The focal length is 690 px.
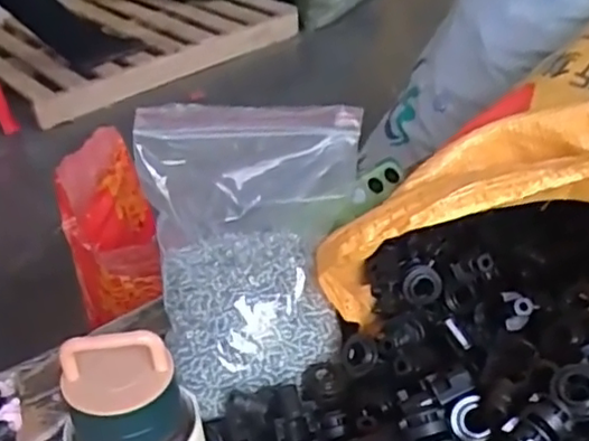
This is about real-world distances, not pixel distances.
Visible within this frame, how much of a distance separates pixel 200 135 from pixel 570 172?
22.2cm

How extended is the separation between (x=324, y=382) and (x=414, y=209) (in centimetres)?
12.3

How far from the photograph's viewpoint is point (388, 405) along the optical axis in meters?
0.40

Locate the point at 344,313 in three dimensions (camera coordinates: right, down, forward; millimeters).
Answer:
(33, 63, 455)

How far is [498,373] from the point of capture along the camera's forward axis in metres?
0.39

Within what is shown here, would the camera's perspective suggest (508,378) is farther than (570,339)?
No

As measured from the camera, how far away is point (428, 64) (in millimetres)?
1163

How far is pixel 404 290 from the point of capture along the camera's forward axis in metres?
0.49

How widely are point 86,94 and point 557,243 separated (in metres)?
2.55

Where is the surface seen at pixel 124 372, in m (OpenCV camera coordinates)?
(-0.091, 0.082, 0.361)

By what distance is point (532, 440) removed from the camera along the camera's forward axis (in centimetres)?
35.1

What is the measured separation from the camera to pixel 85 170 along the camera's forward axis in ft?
2.92

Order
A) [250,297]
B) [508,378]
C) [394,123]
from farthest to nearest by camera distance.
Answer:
[394,123] > [250,297] > [508,378]

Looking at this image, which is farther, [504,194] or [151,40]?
[151,40]

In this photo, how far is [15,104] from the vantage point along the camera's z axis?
2651 mm

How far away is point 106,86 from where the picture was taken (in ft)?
9.19

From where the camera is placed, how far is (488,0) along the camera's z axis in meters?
1.01

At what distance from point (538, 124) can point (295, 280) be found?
16.7cm

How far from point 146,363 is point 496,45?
2.612 ft

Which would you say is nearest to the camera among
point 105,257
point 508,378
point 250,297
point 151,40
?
point 508,378

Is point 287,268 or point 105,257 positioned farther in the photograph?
point 105,257

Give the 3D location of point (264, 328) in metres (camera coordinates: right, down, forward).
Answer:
(-0.019, 0.069, 0.431)

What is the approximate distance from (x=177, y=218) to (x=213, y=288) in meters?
0.06
